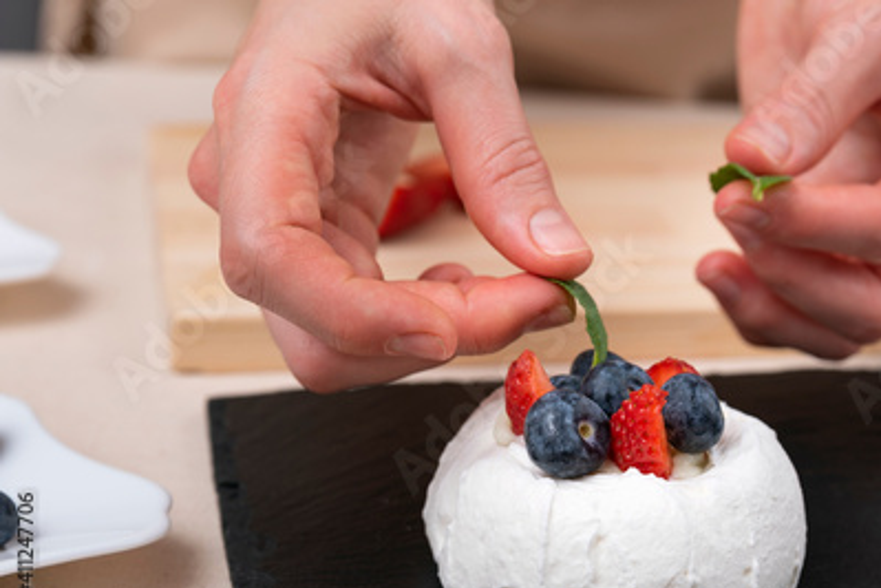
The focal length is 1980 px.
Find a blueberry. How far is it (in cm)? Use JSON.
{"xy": [566, 434], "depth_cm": 45.7}
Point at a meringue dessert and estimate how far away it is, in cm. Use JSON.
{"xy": [619, 540], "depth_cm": 45.8}
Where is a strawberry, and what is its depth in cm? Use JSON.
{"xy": [641, 434], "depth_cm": 46.3}
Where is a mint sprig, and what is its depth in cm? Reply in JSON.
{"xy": [590, 315], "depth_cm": 47.1}
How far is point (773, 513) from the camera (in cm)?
47.7
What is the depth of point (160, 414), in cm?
56.4
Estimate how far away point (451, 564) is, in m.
0.476
